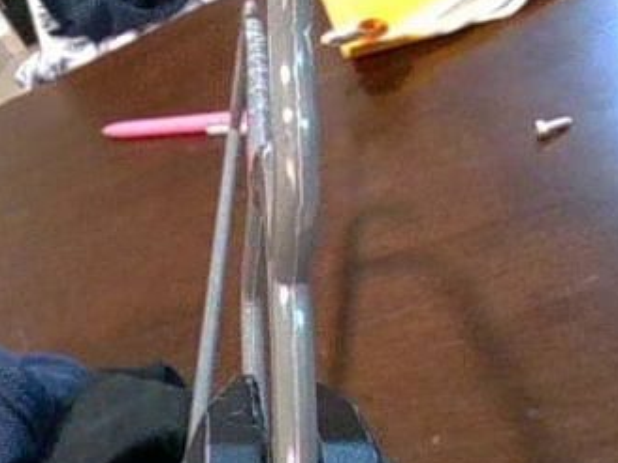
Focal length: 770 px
Of the surface at (607, 309) and the surface at (238, 420), the one in front from the camera's view is the surface at (238, 420).
The estimated depth of the surface at (308, 134) from the camera is 8.5 cm.
The surface at (87, 245) and the surface at (534, 198) sit about 24.5 cm from each other.
